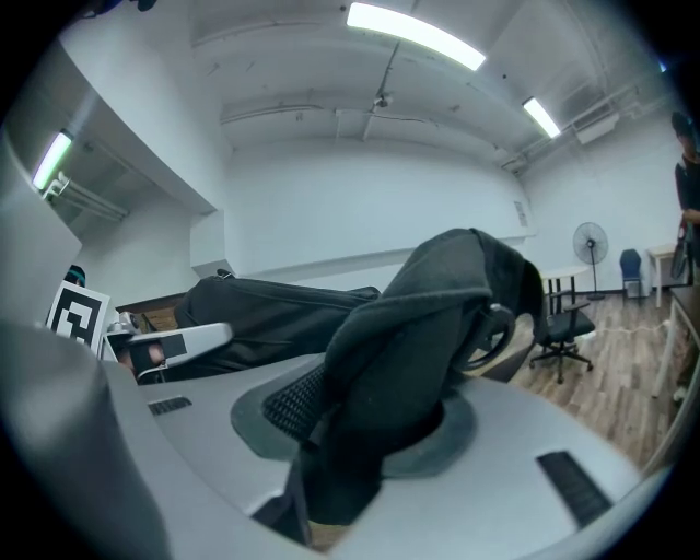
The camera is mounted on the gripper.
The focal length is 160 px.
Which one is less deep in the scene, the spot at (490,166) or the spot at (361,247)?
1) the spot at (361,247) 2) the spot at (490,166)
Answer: 1)
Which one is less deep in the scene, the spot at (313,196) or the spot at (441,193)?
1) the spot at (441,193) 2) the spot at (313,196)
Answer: 2)
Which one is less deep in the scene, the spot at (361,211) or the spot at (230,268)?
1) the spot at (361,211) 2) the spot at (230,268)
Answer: 2)
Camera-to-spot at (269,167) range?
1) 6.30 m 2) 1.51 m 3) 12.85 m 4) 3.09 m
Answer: 2)
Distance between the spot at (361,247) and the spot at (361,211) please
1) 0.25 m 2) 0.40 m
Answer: 2)
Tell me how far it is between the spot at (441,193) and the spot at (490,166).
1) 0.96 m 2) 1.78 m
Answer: 2)
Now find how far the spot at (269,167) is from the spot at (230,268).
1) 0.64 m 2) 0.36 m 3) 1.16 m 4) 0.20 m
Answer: 3)
